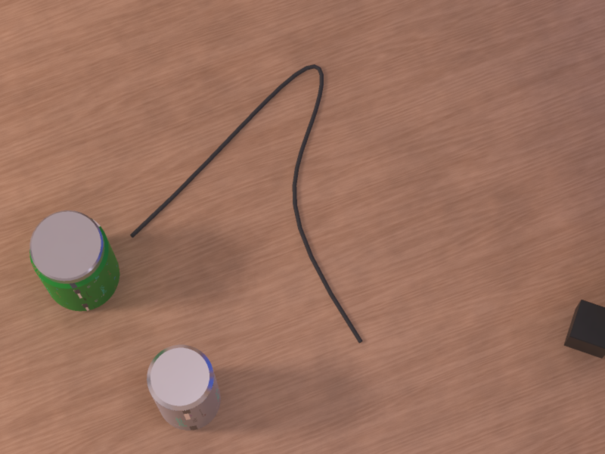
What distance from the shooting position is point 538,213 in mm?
1735

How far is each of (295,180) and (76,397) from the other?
1.092 feet

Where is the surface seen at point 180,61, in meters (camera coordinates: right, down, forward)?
(-0.137, -0.186, 1.792)

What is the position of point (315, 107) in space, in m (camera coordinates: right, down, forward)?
(0.015, -0.133, 1.769)

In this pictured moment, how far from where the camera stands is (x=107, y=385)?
168.4 centimetres

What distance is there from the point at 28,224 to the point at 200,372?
0.992 feet

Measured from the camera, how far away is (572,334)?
5.420 ft

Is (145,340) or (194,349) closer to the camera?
(194,349)

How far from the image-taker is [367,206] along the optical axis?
1.74 meters

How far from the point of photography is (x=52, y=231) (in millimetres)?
1609

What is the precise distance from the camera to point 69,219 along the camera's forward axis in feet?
5.29

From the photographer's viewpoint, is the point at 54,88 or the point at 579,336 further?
the point at 54,88

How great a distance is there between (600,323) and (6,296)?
0.63 meters

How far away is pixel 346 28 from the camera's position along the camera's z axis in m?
1.80

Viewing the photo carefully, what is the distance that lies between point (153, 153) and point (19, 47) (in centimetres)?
20.1

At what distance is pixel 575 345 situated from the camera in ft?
5.49
